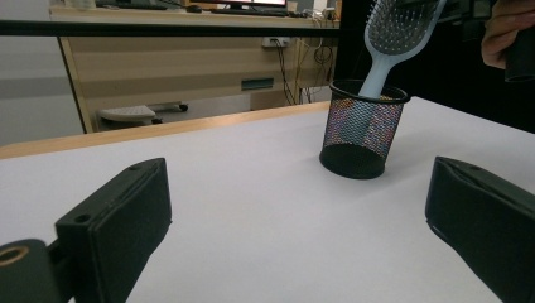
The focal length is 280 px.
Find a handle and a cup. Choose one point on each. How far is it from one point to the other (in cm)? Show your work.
Handle: at (520, 51), depth ≈ 25.4 cm
Cup: at (362, 120), depth ≈ 29.5 cm
Difference in the image plane ≈ 14.6 cm
Depth difference = 29.5 − 25.4 = 4.1 cm
Straight-line distance = √(difference in the image plane² + depth difference²) = √(14.6² + 4.1²) = 15.2 cm
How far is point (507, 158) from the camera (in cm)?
39.7
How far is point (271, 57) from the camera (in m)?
1.571
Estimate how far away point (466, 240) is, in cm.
7.4
